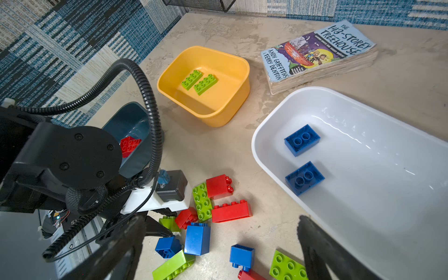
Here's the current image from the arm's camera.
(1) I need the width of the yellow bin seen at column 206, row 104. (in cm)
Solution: My estimate is 17.5 cm.
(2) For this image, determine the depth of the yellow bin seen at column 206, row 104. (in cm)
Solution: Roughly 43.3 cm from the viewpoint.
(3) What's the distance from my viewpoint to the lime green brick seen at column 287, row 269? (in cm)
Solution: The camera is 22.9 cm from the lime green brick seen at column 287, row 269.
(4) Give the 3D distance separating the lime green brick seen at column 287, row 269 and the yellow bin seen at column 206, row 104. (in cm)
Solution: I get 36.3 cm.
